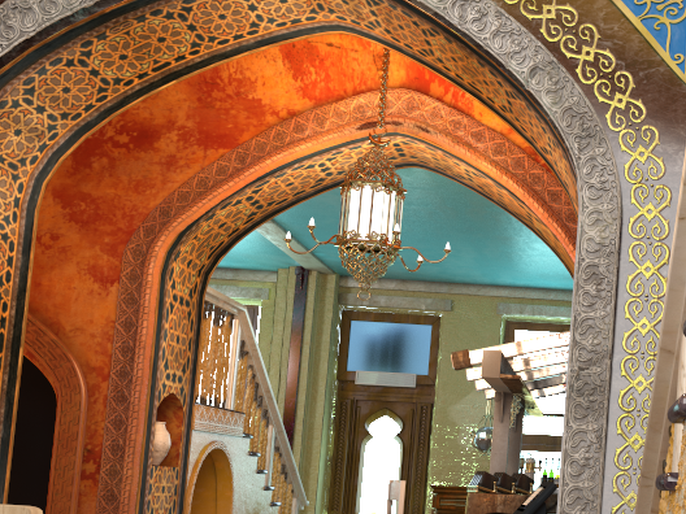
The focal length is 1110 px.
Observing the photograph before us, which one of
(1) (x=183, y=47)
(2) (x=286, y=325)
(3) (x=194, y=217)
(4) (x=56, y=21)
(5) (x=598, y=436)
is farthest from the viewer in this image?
(2) (x=286, y=325)

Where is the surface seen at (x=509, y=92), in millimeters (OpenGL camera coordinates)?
(986, 1036, -7160)

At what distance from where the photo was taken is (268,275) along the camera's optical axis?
18.4m

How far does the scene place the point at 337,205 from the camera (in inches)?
537

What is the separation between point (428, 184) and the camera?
12228 mm

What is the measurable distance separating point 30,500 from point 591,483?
21.2ft

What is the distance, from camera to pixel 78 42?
24.9 ft

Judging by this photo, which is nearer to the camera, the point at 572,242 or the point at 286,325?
the point at 572,242

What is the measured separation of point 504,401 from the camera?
12.1m

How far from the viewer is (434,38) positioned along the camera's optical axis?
24.3 feet

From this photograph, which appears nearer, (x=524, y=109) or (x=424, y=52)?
(x=524, y=109)

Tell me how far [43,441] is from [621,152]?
6624 mm

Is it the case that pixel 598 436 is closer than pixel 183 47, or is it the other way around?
pixel 598 436

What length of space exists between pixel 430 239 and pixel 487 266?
1.67 metres

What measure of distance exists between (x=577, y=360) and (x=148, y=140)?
5.43m

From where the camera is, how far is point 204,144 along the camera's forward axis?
34.8 ft

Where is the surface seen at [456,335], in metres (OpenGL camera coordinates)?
(1.66, -1.18, -17.68)

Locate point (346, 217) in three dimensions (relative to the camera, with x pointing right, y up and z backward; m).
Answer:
(0.02, 0.30, -9.11)

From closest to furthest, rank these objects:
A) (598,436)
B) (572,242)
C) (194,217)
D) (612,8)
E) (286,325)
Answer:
(598,436) < (612,8) < (572,242) < (194,217) < (286,325)

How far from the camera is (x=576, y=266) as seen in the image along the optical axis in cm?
644

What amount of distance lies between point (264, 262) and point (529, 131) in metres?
10.5

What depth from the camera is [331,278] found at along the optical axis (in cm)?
1792

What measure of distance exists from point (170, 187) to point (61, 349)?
5.29 ft
